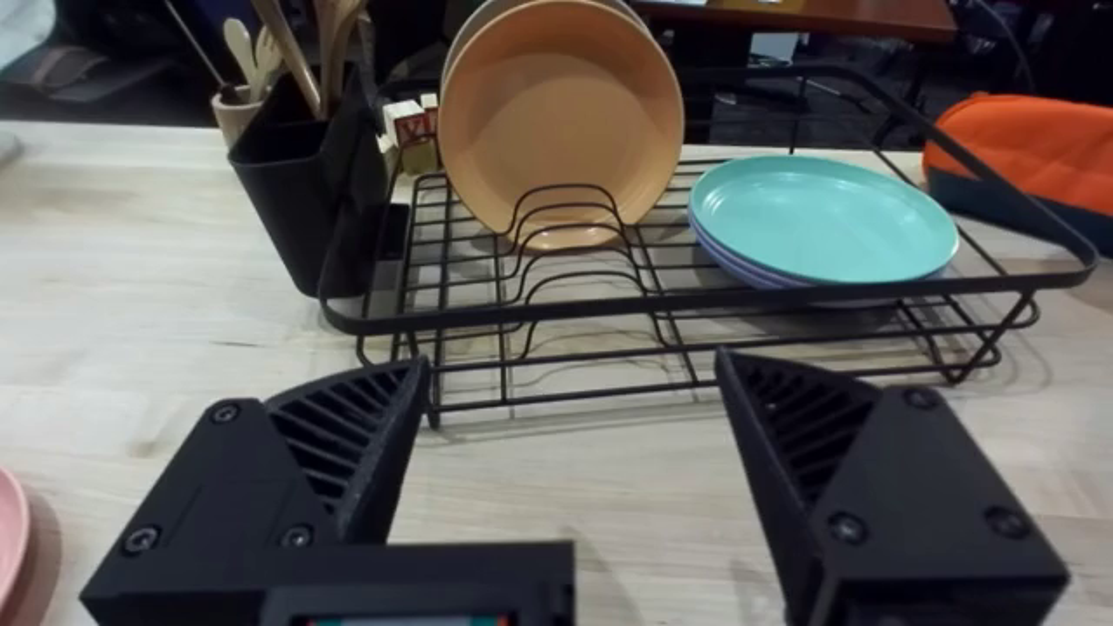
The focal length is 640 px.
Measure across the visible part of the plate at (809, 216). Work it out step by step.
Actual size ≈ 17.2 cm
Edges: (691, 204), (957, 237)
Size in pixels = sqrt((957 - 691)^2 + (237 - 204)^2) = 268 px
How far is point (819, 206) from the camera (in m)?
0.482
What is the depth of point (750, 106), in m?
2.807
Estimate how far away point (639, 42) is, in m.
0.433
